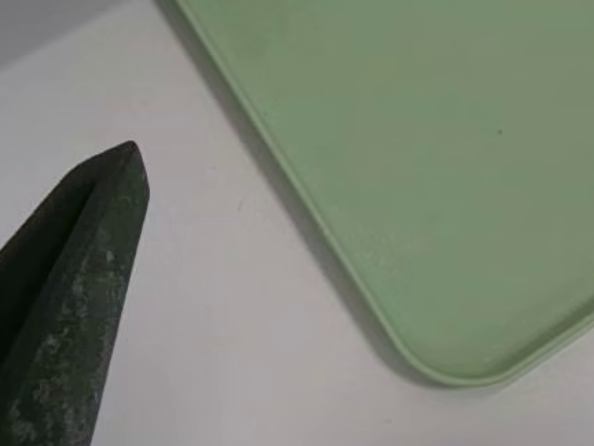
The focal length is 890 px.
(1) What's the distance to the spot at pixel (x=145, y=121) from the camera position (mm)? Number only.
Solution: 385
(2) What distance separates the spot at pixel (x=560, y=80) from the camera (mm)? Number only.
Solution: 374
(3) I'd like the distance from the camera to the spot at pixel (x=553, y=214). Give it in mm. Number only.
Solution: 359
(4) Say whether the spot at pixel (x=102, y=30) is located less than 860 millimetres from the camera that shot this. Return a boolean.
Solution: True
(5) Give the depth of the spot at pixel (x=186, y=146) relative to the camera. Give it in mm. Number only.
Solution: 381
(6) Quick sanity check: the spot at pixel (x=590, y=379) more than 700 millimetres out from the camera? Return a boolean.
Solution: False
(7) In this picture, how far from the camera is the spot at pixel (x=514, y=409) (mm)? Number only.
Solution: 343
